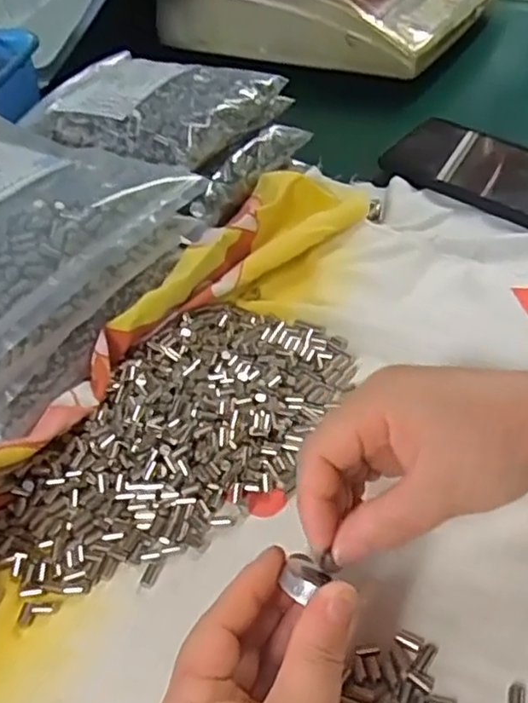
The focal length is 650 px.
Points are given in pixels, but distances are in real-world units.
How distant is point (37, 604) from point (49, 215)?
208 millimetres

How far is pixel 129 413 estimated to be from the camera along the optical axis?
379mm

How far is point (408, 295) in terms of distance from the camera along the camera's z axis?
1.421 feet

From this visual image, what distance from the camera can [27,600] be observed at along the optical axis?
12.52 inches

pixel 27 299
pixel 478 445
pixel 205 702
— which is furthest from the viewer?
pixel 27 299

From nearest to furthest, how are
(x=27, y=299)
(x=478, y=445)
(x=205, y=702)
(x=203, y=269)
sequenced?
1. (x=205, y=702)
2. (x=478, y=445)
3. (x=27, y=299)
4. (x=203, y=269)

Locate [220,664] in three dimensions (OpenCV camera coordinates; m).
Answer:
(-0.015, 0.110, 0.224)

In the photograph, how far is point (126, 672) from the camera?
284 mm

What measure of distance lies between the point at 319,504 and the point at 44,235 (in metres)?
0.22

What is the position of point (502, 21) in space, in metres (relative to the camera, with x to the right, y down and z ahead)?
(0.282, -0.388, 0.769)

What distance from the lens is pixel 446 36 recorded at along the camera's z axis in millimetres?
673

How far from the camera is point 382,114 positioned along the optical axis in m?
0.73

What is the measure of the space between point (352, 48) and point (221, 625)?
583mm

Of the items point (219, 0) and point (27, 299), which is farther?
point (219, 0)

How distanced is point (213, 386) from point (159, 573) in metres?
0.11

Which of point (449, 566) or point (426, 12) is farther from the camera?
point (426, 12)

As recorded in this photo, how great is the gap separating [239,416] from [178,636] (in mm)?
124

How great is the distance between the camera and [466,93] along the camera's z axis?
752mm

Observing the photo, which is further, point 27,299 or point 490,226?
point 490,226

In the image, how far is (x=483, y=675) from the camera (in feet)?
0.87

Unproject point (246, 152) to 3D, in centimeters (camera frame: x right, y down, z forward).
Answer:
(-1.3, -15.1, 49.9)

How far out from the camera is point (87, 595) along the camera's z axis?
31.7 centimetres

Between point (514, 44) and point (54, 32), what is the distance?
58.8 centimetres
